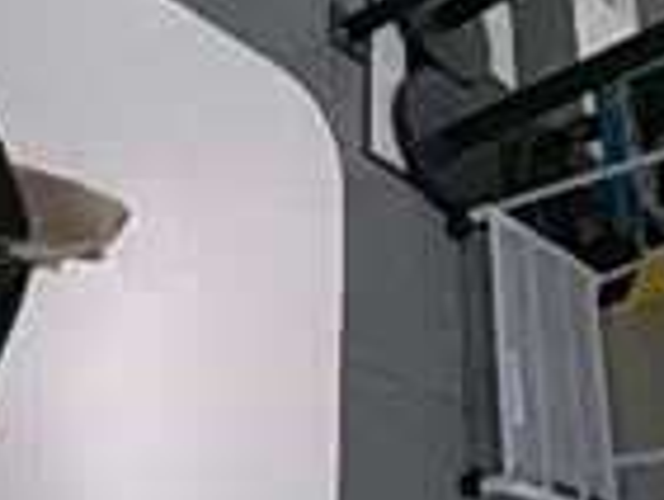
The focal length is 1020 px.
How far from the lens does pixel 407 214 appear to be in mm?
1897

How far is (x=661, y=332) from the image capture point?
2.079m

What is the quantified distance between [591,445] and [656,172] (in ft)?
2.184

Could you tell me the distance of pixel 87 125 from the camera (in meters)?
0.326

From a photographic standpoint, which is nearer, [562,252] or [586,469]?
[586,469]

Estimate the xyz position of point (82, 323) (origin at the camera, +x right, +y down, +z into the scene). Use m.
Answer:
(-0.073, 0.021, 0.300)

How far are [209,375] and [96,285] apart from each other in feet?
0.157

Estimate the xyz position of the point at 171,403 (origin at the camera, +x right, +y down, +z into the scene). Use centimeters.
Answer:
(-4.9, 4.7, 31.4)

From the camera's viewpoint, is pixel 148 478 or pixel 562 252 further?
pixel 562 252

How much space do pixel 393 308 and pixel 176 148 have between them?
144.8 cm

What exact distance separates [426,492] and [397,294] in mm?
345

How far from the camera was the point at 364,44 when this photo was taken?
197.2cm

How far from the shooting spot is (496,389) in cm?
192.7

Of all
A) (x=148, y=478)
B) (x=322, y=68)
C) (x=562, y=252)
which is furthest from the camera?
(x=562, y=252)

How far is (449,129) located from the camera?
6.625 ft

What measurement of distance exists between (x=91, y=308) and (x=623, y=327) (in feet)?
6.456

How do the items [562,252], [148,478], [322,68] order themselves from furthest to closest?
[562,252]
[322,68]
[148,478]

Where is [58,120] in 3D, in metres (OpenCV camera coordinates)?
(-0.084, -0.040, 0.319)

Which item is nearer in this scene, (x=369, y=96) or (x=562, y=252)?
(x=369, y=96)

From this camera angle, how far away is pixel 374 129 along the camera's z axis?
190.3 cm

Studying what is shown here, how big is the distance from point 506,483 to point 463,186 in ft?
1.969

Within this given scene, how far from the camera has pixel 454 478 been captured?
1.758 metres

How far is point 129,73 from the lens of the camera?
1.138 feet
